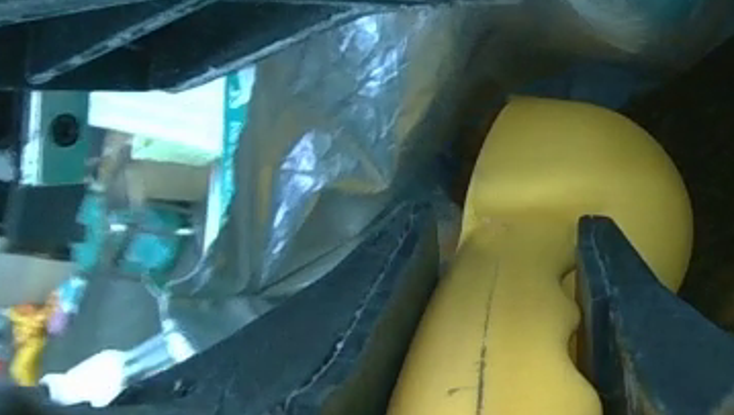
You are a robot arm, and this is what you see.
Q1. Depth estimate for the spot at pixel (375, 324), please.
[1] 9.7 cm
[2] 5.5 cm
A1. [1] 9.7 cm

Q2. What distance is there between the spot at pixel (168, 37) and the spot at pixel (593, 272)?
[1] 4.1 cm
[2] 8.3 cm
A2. [2] 8.3 cm

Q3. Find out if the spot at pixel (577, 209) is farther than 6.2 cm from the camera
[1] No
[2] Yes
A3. [2] Yes

